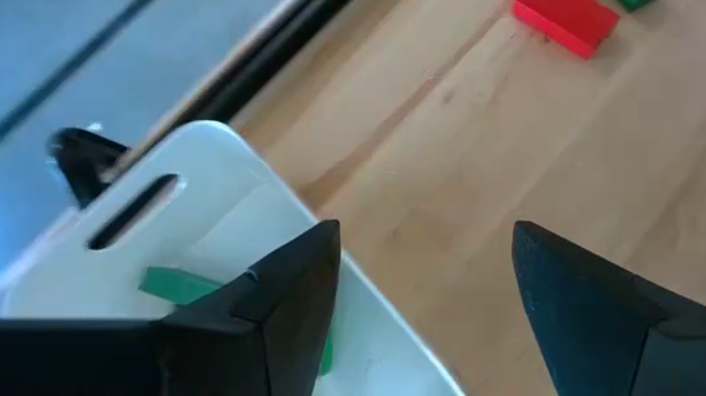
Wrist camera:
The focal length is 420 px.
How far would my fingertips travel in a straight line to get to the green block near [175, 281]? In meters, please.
0.193 m.
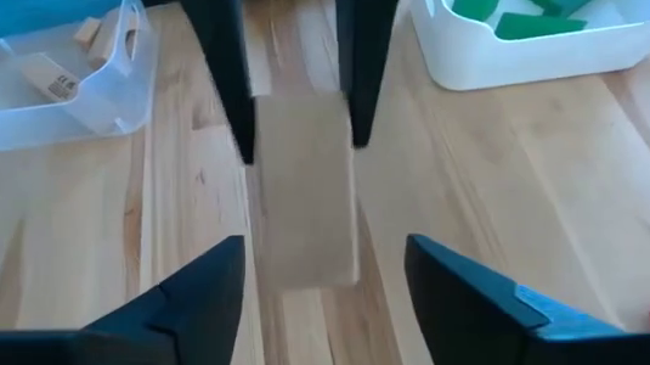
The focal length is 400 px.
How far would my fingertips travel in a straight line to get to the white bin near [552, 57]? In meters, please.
0.303 m.
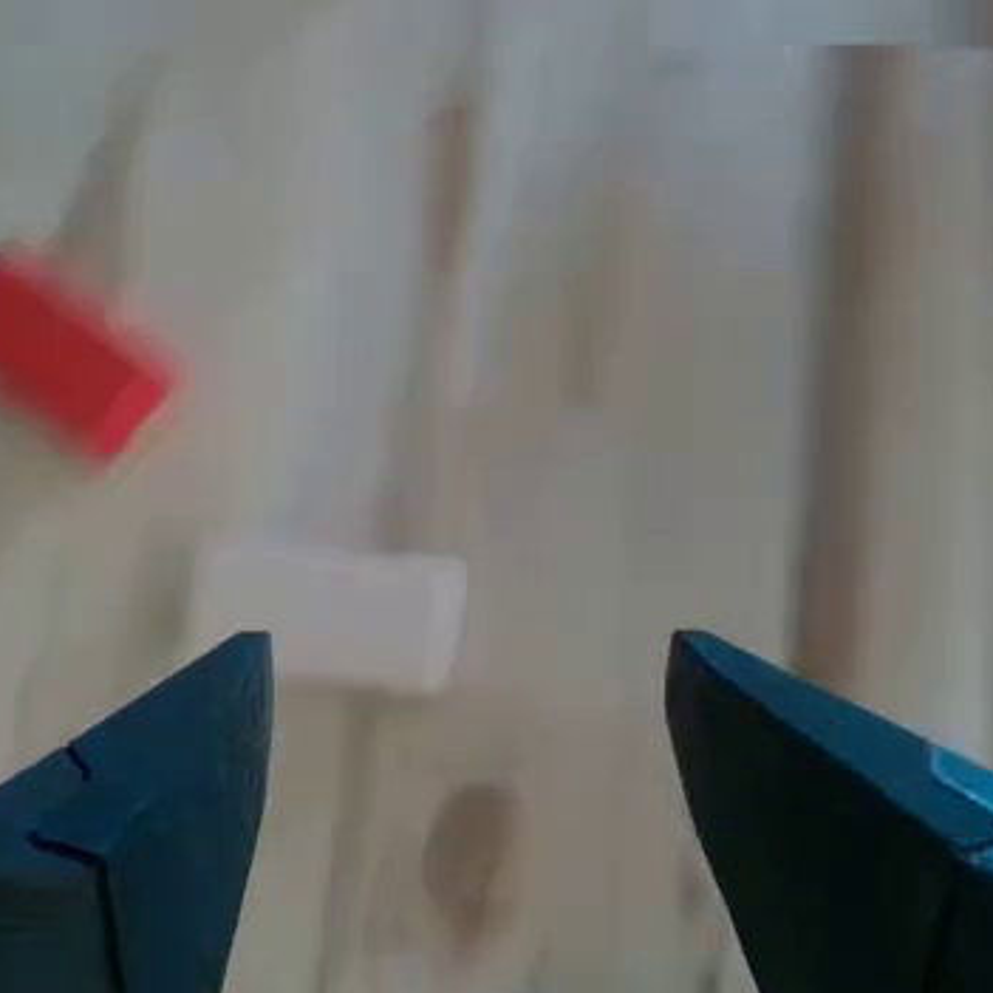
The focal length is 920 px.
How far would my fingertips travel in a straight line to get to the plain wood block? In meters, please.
0.104 m.
